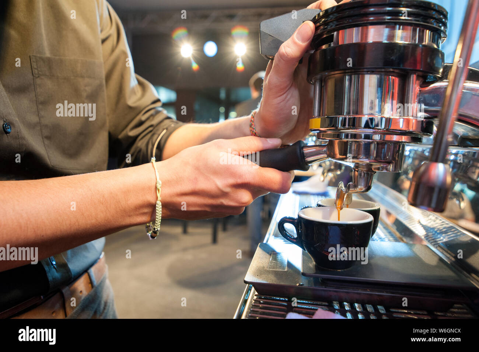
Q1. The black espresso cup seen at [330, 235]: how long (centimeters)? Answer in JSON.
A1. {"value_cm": 7.3}

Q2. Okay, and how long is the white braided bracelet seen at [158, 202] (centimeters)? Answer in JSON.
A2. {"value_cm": 10.2}

